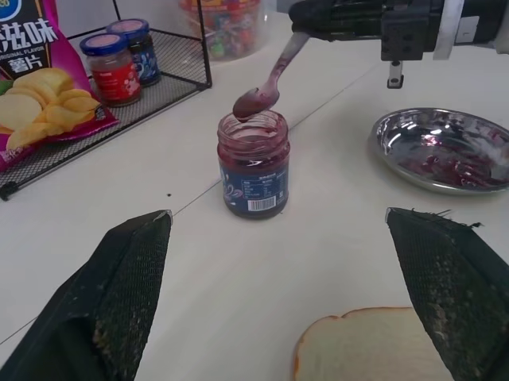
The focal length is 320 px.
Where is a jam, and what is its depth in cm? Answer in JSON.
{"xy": [254, 162], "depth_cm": 22.9}
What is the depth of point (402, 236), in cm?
9.3
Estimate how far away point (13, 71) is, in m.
0.289
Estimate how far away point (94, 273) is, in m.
0.063
